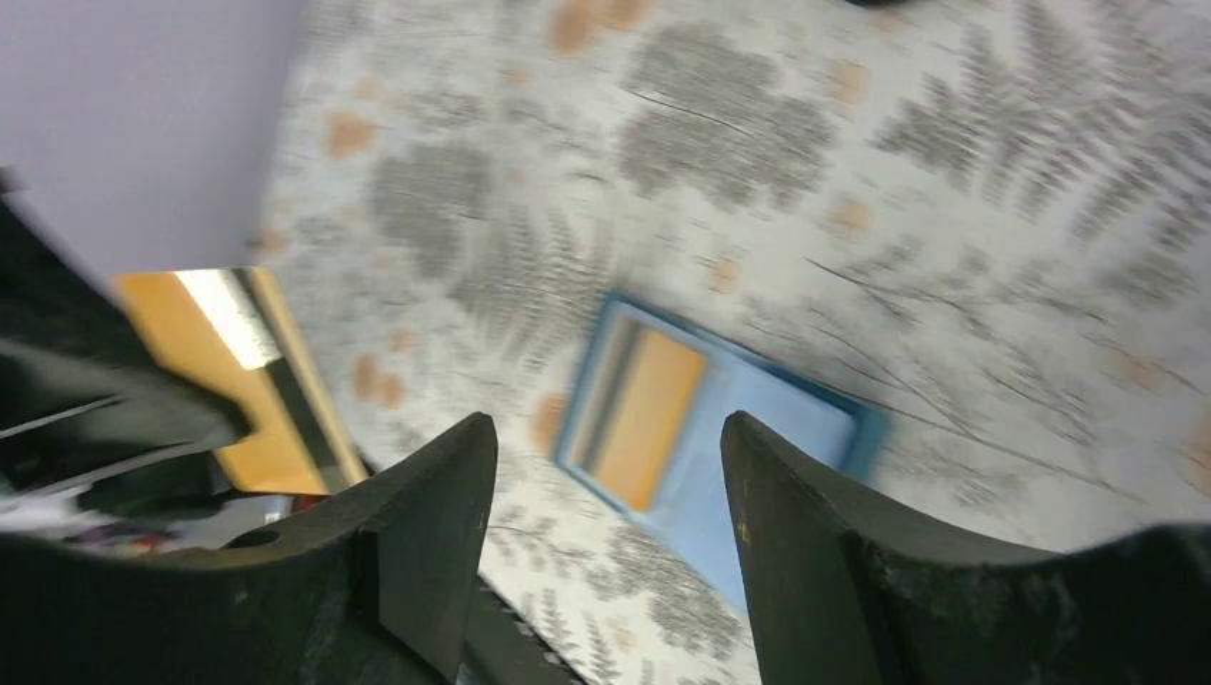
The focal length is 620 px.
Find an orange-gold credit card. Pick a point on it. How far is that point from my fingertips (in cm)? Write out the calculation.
Where the fingertips would meet: at (607, 425), depth: about 14.9 cm
Orange-gold credit card: at (212, 320), depth: about 17.7 cm
Forward = object depth - fingertip depth = 17.7 - 14.9 = 2.8 cm
Right of the fingertips: about -11.4 cm
Down from the fingertips: about -2.7 cm
Distance = sqrt(forward^2 + right^2 + down^2) = sqrt(2.8^2 + (-11.4)^2 + (-2.7)^2) = 12.0 cm
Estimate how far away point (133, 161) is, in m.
0.623
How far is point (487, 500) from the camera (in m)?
0.138
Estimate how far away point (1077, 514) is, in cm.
20.2
